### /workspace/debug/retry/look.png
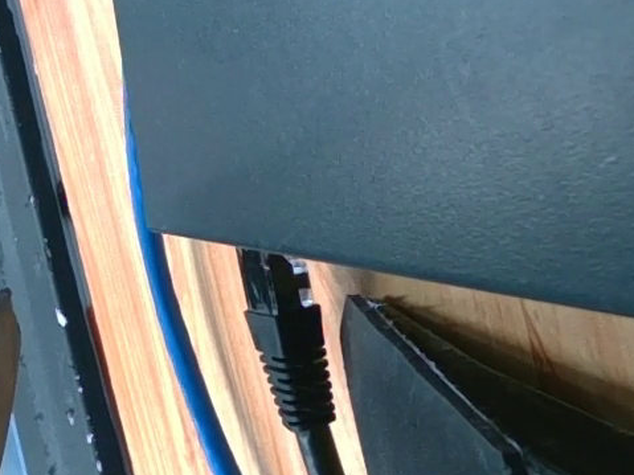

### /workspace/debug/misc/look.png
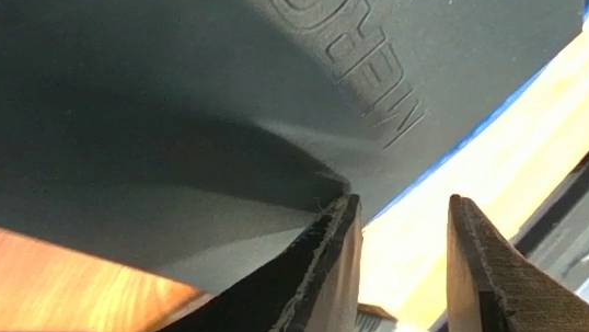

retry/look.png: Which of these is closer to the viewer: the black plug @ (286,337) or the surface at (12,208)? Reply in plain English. The black plug @ (286,337) and the surface at (12,208) differ in depth, and the closer of them is the black plug @ (286,337).
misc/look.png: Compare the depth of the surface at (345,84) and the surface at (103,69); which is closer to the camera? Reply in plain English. From the camera's viewpoint, the closer of the surface at (345,84) and the surface at (103,69) is the surface at (103,69).
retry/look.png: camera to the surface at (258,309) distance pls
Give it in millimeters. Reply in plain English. The image puts the surface at (258,309) at a depth of 153 mm.
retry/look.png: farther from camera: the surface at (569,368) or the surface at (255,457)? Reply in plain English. Checking the surface at (569,368) against the surface at (255,457), the farther from the camera turns out to be the surface at (255,457).
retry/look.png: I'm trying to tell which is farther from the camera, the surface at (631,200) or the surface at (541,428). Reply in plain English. Of the surface at (631,200) and the surface at (541,428), the camera is farther from the surface at (541,428).
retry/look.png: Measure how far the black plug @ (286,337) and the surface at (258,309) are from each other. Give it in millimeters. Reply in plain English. The estimated distance from the surface at (258,309) to the black plug @ (286,337) is 8 mm.
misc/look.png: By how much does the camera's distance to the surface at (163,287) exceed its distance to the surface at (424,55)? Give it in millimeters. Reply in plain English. Along the viewing axis, the surface at (163,287) lies beyond the surface at (424,55) by 60 mm.
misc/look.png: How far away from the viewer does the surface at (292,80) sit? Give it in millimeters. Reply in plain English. The camera sees the surface at (292,80) at a depth of 109 mm.
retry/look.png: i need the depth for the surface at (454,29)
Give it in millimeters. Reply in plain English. In camera coordinates, the surface at (454,29) has a depth of 80 mm.
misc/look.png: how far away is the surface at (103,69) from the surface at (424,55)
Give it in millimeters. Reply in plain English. From the surface at (424,55) to the surface at (103,69) it is 60 mm.
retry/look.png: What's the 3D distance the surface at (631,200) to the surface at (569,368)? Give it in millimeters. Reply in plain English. As the crow flies, the surface at (631,200) to the surface at (569,368) is 54 mm.
